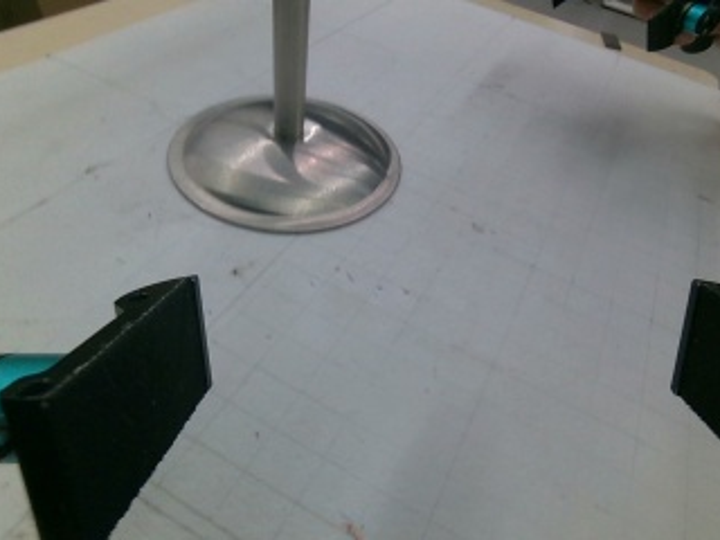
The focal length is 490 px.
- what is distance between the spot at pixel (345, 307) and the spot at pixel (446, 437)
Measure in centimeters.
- around 8.0 cm
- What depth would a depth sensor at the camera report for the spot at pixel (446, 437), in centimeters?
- around 20.7 cm
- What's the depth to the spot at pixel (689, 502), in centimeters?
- around 19.8 cm
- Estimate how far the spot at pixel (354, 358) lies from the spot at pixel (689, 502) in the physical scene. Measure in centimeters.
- around 15.7 cm
